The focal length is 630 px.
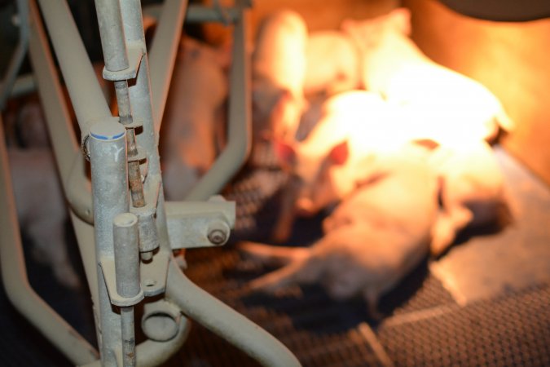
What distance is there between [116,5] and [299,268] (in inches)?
65.4

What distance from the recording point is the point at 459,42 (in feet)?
11.5

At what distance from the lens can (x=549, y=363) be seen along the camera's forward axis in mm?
2062

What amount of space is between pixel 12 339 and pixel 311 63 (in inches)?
81.7

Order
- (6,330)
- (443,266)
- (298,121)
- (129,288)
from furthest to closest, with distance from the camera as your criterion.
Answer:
(298,121) → (443,266) → (6,330) → (129,288)

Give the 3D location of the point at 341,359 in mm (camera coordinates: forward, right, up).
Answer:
(2062, 215, -573)

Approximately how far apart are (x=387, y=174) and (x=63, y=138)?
5.15 ft

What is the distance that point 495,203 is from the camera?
2.63 meters

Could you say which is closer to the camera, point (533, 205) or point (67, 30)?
point (67, 30)

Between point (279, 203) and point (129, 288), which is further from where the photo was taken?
point (279, 203)

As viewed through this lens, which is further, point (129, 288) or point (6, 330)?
point (6, 330)

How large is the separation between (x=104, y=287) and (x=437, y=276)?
185 cm

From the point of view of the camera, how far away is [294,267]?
7.53ft

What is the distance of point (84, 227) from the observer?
1.07 m

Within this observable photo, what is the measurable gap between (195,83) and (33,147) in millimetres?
713

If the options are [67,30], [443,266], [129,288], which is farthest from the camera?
[443,266]

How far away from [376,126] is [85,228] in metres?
1.92

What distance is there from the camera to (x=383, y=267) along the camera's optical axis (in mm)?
2168

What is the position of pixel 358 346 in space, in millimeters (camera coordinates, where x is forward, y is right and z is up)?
(2119, 279, -545)

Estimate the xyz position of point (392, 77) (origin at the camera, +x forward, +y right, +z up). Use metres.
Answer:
(3.13, 0.58, 0.52)

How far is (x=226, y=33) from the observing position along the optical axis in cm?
376

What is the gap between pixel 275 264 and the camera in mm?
2389

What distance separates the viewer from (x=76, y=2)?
3020mm
